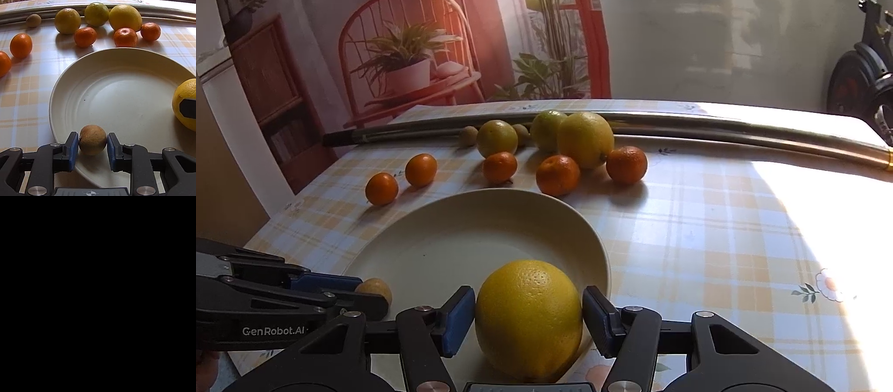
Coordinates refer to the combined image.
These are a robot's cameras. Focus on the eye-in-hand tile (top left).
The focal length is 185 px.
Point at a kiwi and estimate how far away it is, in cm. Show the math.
Location: (92, 139)
Endpoints: (92, 124), (92, 155)
Apparent size = 155 − 124 = 31 px
Actual size ≈ 2.6 cm
Distance = focal length × actual size ÷ apparent size = 185 × 2.6 ÷ 31 = 15.5 cm
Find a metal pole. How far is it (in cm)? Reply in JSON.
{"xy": [181, 12], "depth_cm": 38.1}
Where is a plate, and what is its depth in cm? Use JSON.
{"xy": [70, 84], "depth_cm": 21.2}
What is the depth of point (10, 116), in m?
0.198
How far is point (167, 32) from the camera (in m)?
0.349
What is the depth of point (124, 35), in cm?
27.1
